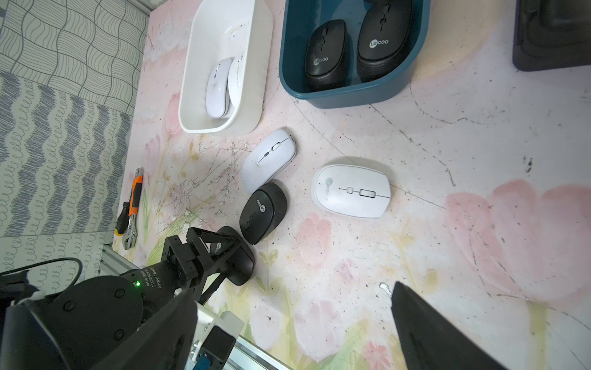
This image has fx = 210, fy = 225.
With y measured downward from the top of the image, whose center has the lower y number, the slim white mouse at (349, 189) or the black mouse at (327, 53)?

the black mouse

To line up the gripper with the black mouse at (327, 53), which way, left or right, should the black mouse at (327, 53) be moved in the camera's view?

left

